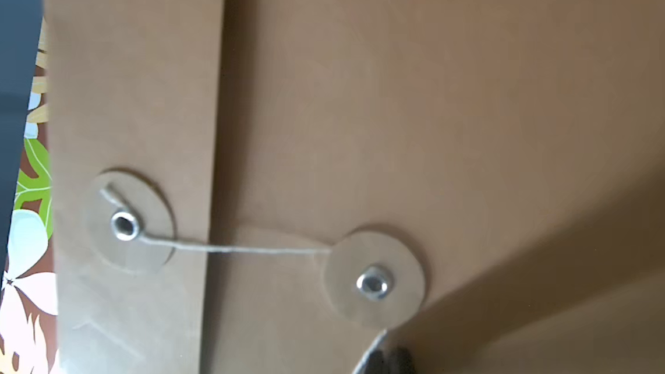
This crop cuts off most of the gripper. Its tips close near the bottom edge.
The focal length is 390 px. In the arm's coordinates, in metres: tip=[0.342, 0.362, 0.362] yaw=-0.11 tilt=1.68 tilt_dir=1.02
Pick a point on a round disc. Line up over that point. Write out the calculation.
Round disc: at (367, 249)
Spot straight below the gripper: (388, 371)
Error right in the image ≈ 0.028 m (as if seen from straight overhead; perspective puts the point's pixel left of the landing spot)
Error up in the image ≈ -0.008 m (as if seen from straight overhead; perspective puts the point's pixel above the landing spot)
Image right, in the arm's axes = (cos(yaw), sin(yaw)) = (cos(-0.11), sin(-0.11)) = (0.994, -0.110)
Image up, in the arm's axes = (-sin(yaw), cos(yaw)) = (0.110, 0.994)
Move = error right * image right + error up * image up = 0.028 * (0.994, -0.110) + (-0.008) * (0.110, 0.994) = (0.027, -0.011) m
New position = tip + move = (0.342, 0.362) + (0.027, -0.011) = (0.369, 0.351) m
Distance to move = sqrt(0.027^2 + (-0.011)^2) = 0.029 m
Lined up already (within 0.02 m)? 0.029 >= 0.02, so no
